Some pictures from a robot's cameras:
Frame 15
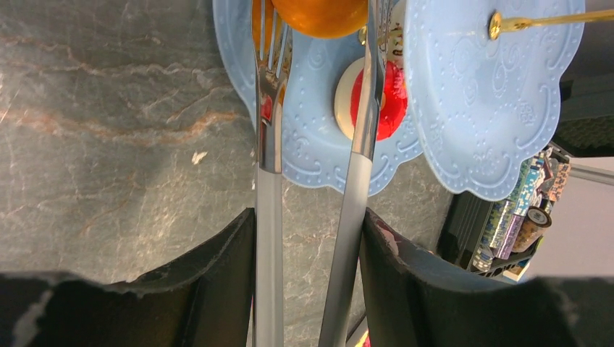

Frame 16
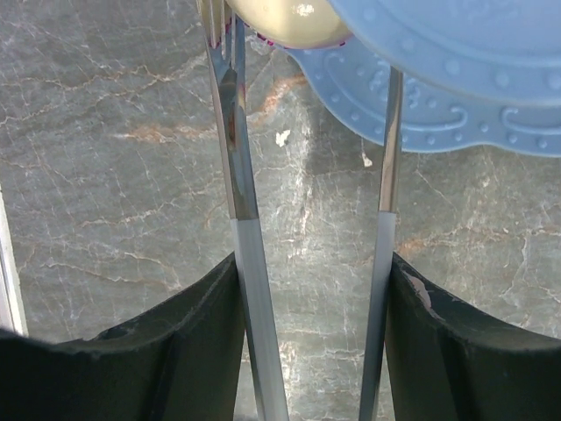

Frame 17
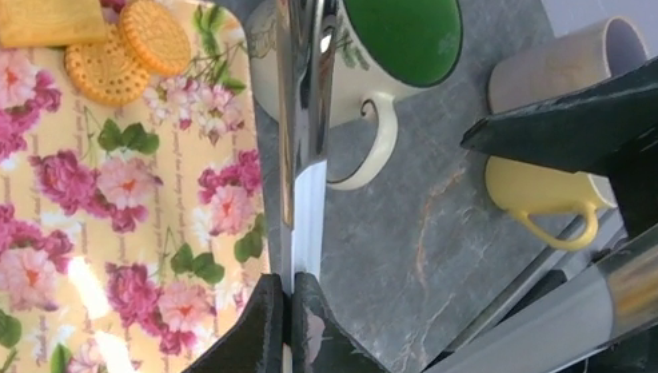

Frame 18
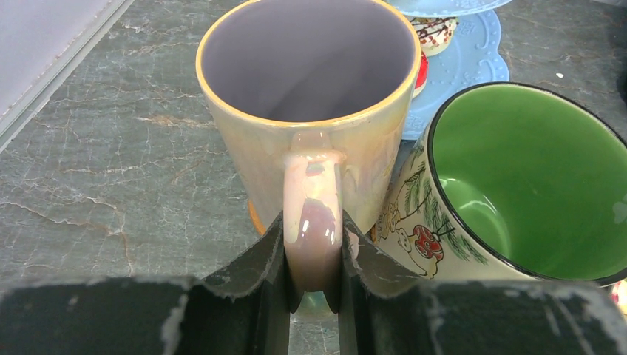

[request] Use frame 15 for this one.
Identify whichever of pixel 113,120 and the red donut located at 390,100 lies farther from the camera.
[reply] Looking at pixel 113,120 and the red donut located at 390,100, the one further back is the red donut located at 390,100.
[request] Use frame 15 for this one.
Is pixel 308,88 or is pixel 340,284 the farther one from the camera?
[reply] Between pixel 340,284 and pixel 308,88, the one that lies farther from the camera is pixel 308,88.
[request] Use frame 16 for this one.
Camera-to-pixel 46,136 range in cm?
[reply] The camera sees pixel 46,136 at a depth of 24.4 cm.
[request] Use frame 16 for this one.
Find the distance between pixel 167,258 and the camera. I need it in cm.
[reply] The scene depth at pixel 167,258 is 25.6 cm.
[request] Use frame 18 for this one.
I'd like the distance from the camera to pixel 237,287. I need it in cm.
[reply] The range from the camera to pixel 237,287 is 6.9 cm.
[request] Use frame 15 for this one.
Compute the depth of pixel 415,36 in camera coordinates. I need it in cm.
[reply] Looking through the camera, pixel 415,36 is about 13.0 cm away.
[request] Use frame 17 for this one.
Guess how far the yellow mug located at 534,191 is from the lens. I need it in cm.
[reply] The estimated depth of the yellow mug located at 534,191 from the camera is 51.6 cm.
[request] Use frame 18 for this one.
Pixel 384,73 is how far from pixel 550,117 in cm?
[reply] The distance separating pixel 550,117 and pixel 384,73 is roughly 9.5 cm.
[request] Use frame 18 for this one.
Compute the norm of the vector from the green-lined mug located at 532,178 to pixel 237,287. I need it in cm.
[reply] The distance of the green-lined mug located at 532,178 from pixel 237,287 is about 19.8 cm.
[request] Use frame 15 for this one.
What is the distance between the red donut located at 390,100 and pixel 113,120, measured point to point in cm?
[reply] From the red donut located at 390,100 to pixel 113,120 it is 18.9 cm.
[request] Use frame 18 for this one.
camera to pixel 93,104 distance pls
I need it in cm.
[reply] The picture puts pixel 93,104 at a depth of 28.3 cm.
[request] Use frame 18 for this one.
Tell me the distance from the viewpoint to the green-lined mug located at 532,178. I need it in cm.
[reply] By my estimate, the green-lined mug located at 532,178 is 19.6 cm from the camera.
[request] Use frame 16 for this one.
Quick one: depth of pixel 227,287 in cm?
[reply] In camera coordinates, pixel 227,287 has a depth of 11.8 cm.
